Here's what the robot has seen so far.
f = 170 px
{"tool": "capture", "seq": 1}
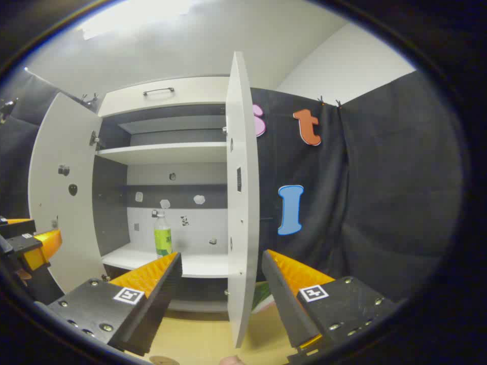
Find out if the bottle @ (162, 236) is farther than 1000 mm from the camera No.
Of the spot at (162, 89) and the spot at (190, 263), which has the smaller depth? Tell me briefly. The spot at (162, 89), I think.
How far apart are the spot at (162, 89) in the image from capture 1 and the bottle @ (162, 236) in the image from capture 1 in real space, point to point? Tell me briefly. It's about 598 mm.
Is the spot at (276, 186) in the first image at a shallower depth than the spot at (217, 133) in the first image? No.
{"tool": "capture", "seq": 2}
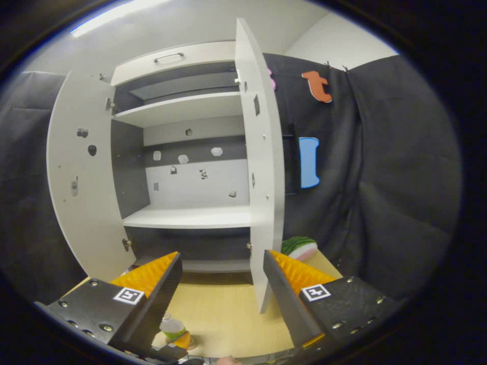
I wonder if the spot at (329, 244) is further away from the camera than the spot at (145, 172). Yes.
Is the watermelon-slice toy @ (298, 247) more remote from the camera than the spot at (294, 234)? No.
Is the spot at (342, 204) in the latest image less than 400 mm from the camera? No.
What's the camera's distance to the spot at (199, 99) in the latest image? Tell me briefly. About 442 mm from the camera.
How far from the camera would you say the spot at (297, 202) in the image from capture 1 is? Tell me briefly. That's 899 mm.
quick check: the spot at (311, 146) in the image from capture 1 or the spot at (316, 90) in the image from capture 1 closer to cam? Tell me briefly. The spot at (311, 146) in the image from capture 1, I think.
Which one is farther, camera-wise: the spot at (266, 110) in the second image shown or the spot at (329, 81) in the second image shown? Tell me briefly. It would be the spot at (329, 81) in the second image shown.
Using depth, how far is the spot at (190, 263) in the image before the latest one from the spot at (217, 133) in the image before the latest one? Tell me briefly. Close to 652 mm.
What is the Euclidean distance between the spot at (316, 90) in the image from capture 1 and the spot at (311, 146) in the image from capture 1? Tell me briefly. Just about 857 mm.
